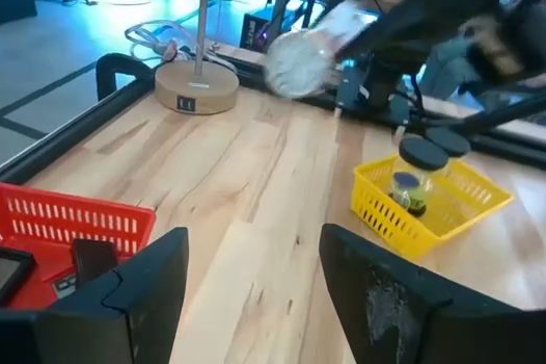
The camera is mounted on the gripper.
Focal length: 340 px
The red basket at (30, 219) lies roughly 26.3 centimeters from the fingertips.
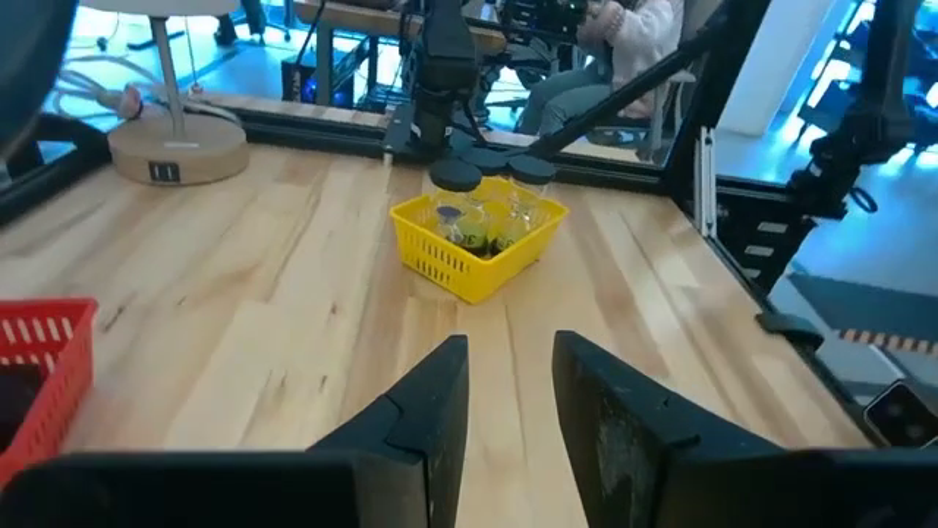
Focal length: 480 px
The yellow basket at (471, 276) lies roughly 28.9 centimeters from the fingertips.
